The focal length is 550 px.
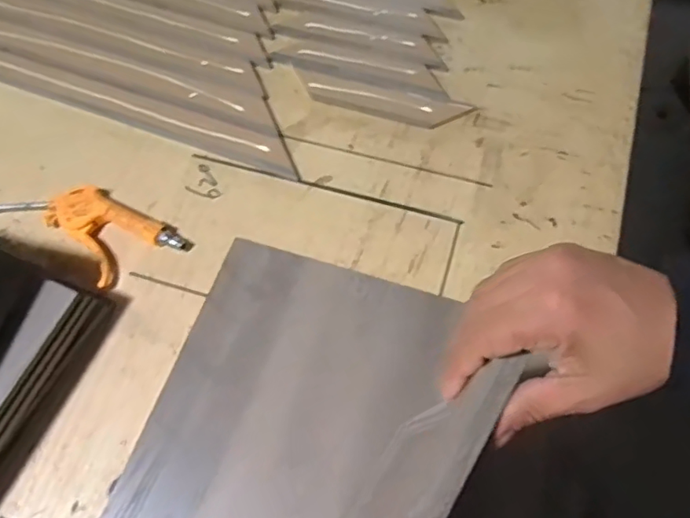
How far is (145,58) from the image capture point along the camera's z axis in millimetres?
675

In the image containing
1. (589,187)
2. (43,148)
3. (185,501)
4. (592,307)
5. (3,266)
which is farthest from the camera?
(43,148)

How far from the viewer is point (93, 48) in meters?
0.68

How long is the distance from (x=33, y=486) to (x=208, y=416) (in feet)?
0.52

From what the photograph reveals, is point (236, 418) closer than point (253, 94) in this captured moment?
Yes

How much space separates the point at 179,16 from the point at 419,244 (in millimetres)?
431

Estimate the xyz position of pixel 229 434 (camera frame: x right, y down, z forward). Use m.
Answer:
(-0.101, 0.153, 0.492)

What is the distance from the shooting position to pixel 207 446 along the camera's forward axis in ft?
1.60

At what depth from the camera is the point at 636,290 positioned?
254 millimetres

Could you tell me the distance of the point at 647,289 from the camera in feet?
0.84

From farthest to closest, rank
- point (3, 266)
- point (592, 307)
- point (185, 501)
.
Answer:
point (3, 266), point (185, 501), point (592, 307)

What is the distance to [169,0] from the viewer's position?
71.2cm

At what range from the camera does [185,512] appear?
0.47 metres

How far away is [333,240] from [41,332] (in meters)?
0.28

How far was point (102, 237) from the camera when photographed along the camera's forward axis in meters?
0.59

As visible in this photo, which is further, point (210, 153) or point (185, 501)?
point (210, 153)

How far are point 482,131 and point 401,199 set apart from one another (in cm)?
12.9

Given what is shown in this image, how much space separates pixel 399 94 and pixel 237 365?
353mm

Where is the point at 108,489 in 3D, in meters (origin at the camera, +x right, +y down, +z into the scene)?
(-0.203, 0.197, 0.484)

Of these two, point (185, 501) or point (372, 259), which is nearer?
point (185, 501)

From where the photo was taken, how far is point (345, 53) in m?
0.67

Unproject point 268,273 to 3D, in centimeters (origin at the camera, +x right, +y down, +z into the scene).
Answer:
(-7.7, 1.4, 55.8)

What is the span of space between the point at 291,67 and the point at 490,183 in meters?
0.28
